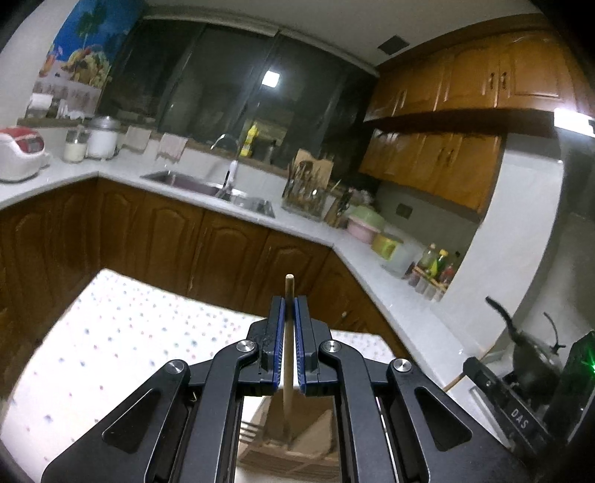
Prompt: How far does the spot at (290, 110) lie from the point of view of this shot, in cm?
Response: 160.3 cm

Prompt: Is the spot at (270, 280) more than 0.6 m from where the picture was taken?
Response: yep

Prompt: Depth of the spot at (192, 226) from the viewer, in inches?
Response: 44.0 in

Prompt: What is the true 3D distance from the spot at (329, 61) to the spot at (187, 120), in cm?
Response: 127.3 cm

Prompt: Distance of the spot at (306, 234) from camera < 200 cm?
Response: yep

